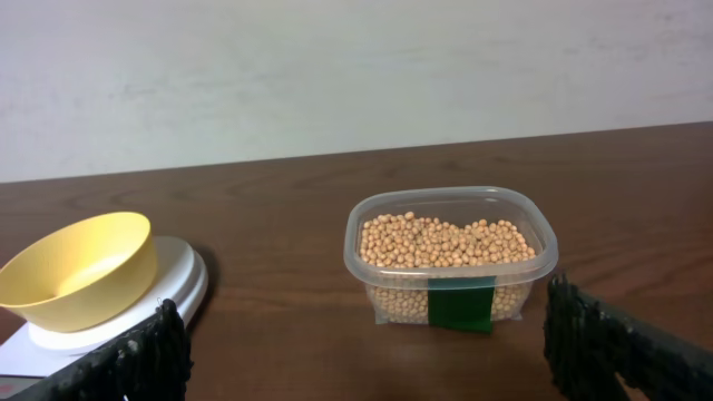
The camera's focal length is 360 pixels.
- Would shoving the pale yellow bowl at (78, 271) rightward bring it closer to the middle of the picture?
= yes
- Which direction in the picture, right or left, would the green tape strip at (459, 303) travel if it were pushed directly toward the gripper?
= left
